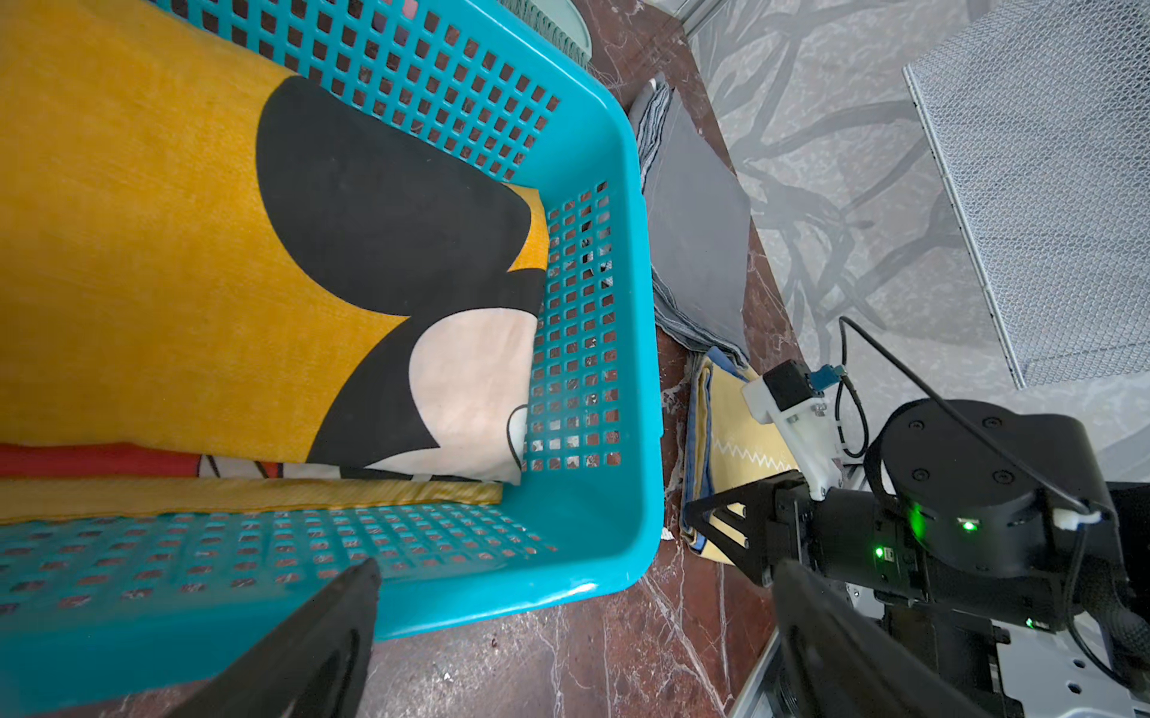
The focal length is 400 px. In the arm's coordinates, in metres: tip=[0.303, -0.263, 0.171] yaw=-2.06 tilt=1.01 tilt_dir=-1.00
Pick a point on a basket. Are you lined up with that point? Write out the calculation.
Basket: at (133, 602)
Spot straight below the gripper: (467, 564)
Gap right in the picture ≈ -0.081 m
Gap up in the picture ≈ -0.003 m
Picture right, in the arm's axes = (cos(yaw), sin(yaw)) = (cos(-2.06), sin(-2.06)) = (-0.470, -0.883)
Picture up, in the arm's axes = (-sin(yaw), cos(yaw)) = (0.883, -0.470)
Move = gap right × picture right + gap up × picture up = -0.081 × (-0.470, -0.883) + (-0.003) × (0.883, -0.470) = (0.035, 0.073) m
New position = tip + move = (0.303, -0.263) + (0.035, 0.073) = (0.338, -0.190) m
Length of the move = √(0.035² + 0.073²) = 0.081 m
Lined up (within 0.02 m)? 0.081 ≥ 0.02, so no
